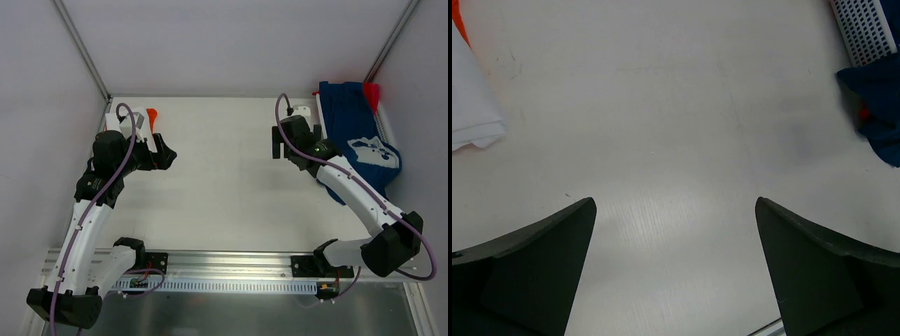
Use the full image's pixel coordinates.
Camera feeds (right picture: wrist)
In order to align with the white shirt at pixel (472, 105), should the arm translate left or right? Left
